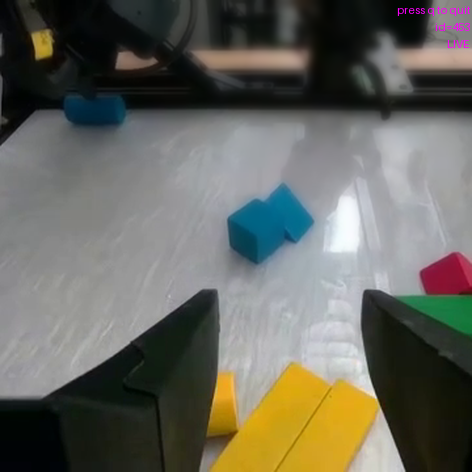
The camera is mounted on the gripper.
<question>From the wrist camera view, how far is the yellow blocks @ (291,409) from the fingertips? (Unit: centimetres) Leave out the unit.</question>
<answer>12.6</answer>
